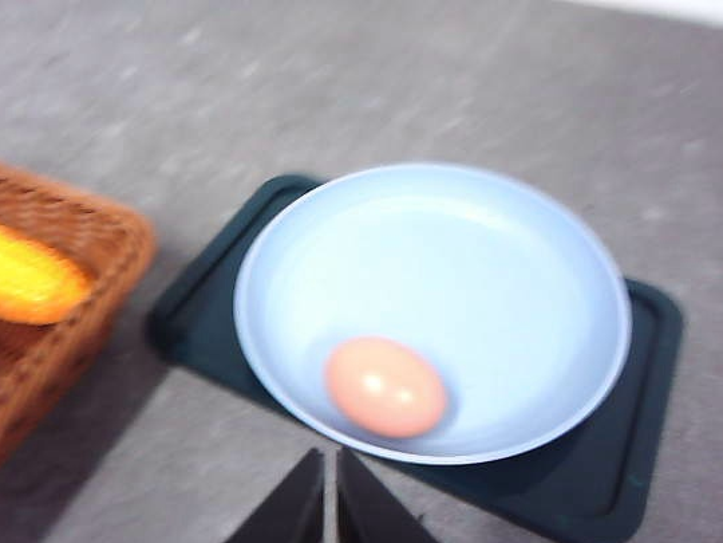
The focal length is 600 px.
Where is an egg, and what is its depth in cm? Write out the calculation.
Position in the image: (379, 382)
Opposite edges: (330, 354), (439, 420)
Size in the image = √((439 - 330)² + (420 - 354)²) = 127 px
Actual size ≈ 5.7 cm
Distance = focal length · actual size / size in the image = 600 · 5.7 / 127 = 26.9 cm
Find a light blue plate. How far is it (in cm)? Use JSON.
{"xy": [454, 262], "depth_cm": 35.4}
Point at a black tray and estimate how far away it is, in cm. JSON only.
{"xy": [576, 490], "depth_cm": 27.5}
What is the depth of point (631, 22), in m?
0.541
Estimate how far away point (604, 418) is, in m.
0.297
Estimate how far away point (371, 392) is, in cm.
26.5
